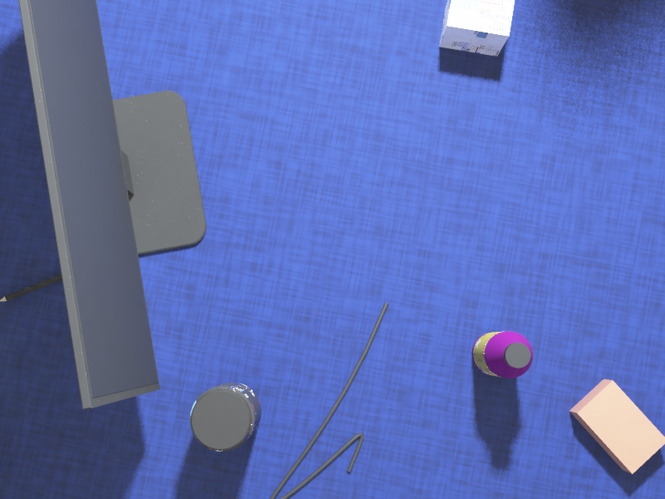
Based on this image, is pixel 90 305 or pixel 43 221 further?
pixel 43 221

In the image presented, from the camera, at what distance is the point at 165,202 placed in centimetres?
137.6

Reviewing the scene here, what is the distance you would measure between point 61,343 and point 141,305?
207 mm

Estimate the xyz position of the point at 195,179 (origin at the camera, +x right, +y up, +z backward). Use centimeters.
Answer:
(-18.9, 9.7, -137.9)

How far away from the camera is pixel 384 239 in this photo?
4.535ft

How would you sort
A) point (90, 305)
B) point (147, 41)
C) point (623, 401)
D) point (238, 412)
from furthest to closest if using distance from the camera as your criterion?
point (147, 41) > point (623, 401) > point (238, 412) > point (90, 305)

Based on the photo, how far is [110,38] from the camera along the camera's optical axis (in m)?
1.407

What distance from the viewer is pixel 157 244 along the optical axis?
4.496ft

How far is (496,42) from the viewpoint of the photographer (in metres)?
1.349

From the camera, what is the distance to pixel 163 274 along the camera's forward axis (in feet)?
4.516

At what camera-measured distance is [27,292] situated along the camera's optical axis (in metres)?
1.368

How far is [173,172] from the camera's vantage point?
4.527 feet

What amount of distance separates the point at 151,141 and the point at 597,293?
651 millimetres

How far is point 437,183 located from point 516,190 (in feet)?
0.363

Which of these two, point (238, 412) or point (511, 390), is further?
point (511, 390)

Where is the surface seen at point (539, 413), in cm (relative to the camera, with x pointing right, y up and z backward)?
(28.3, -22.4, -136.1)

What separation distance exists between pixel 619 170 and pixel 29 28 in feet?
2.738
